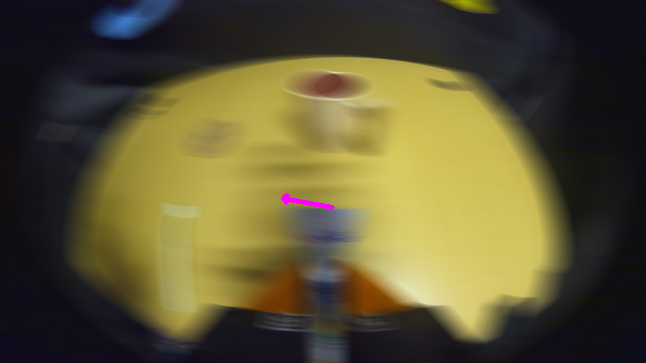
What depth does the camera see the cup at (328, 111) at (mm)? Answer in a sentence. The depth of the cup at (328, 111) is 207 millimeters.
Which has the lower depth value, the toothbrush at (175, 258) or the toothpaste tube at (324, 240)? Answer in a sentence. Between the toothbrush at (175, 258) and the toothpaste tube at (324, 240), the one more in the foreground is the toothpaste tube.
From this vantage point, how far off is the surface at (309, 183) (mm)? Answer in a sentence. From where the picture was taken, the surface at (309, 183) is about 251 millimeters away.
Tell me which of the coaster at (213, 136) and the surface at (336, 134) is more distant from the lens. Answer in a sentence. Ranking the coaster at (213, 136) and the surface at (336, 134) by depth, the farther comes out as the coaster at (213, 136).
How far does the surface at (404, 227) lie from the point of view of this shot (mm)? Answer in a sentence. Measured from the camera, the surface at (404, 227) is 214 millimeters away.
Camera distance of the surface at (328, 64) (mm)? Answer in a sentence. The surface at (328, 64) lies at roughly 415 millimeters from the camera.
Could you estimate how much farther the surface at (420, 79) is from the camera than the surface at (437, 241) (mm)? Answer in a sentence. Subtracting the depth of the surface at (437, 241) from that of the surface at (420, 79) gives 182 millimeters.
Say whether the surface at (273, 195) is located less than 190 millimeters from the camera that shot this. no
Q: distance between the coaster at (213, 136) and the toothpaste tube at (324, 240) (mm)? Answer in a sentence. Between the coaster at (213, 136) and the toothpaste tube at (324, 240), the distance is 292 millimeters.
